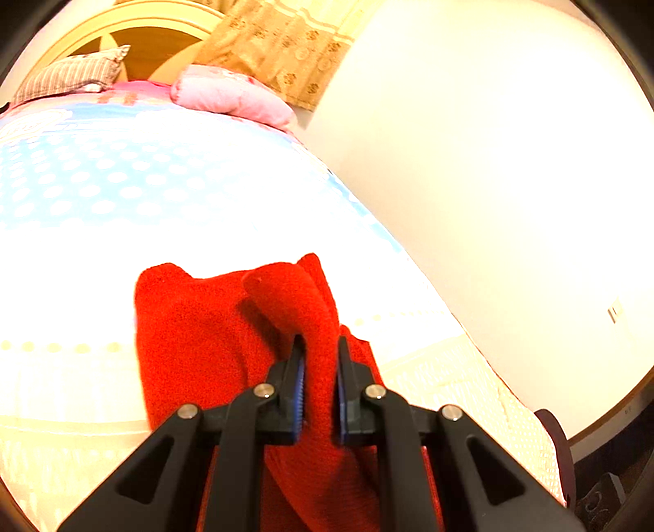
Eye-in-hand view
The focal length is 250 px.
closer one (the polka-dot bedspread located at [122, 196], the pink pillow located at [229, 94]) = polka-dot bedspread
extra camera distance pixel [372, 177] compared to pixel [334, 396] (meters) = 1.57
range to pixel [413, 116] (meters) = 1.31
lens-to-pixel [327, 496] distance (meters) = 0.08
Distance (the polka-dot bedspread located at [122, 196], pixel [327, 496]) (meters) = 0.40
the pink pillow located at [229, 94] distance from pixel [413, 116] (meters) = 1.18
